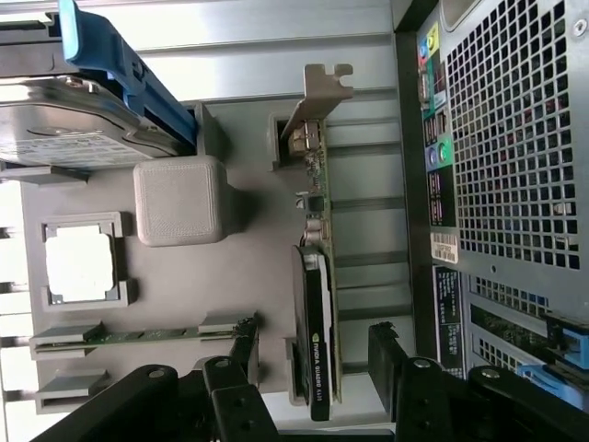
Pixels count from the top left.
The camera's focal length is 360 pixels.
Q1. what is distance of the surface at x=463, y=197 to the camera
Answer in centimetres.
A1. 19.8

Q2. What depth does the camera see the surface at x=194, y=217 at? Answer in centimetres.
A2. 11.6

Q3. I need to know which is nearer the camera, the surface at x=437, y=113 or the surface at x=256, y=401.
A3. surface at x=256, y=401

